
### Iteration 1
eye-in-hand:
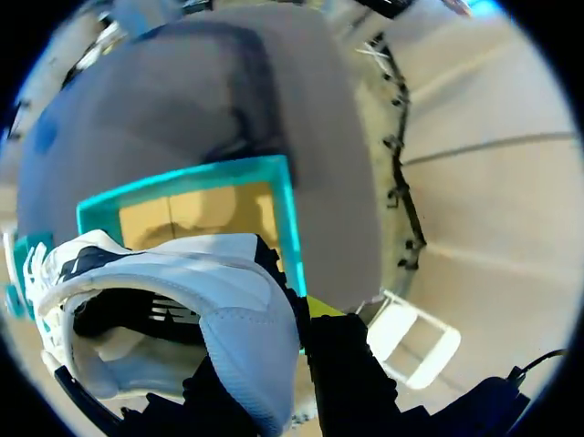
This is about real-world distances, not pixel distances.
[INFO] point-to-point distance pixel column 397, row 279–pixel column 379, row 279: 1.190 metres

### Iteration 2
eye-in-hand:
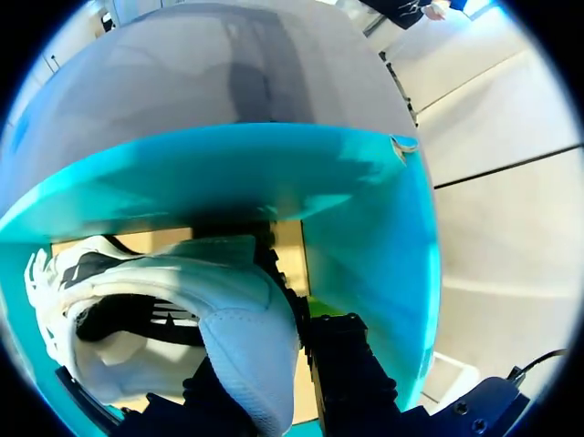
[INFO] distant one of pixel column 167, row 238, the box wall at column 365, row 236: Pixel column 167, row 238

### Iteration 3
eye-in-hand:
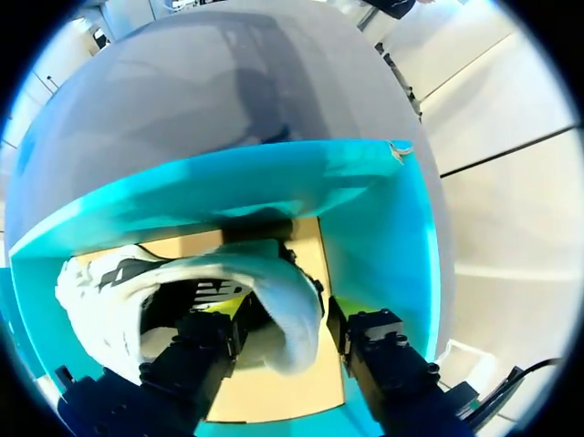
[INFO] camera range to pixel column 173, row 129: 0.185 metres
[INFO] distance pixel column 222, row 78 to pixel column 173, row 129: 0.101 metres

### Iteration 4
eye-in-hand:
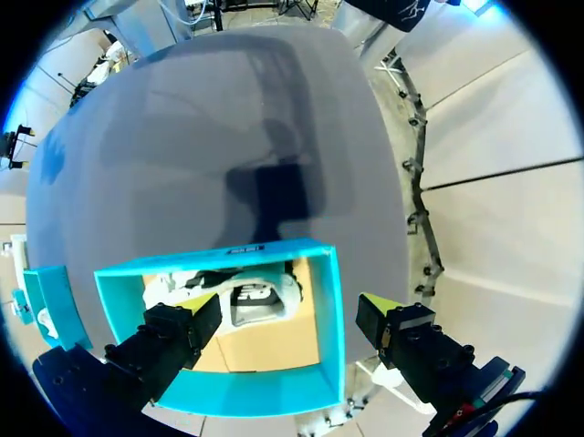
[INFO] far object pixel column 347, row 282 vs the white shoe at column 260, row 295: Pixel column 347, row 282
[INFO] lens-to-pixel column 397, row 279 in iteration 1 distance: 1.380 metres
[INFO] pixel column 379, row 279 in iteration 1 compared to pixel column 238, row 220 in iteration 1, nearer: Pixel column 238, row 220 in iteration 1
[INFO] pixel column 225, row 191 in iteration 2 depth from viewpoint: 0.074 metres
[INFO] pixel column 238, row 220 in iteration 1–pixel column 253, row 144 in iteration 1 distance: 0.157 metres
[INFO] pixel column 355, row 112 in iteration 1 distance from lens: 0.400 metres
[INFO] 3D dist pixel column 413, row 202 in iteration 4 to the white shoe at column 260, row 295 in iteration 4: 1.388 metres
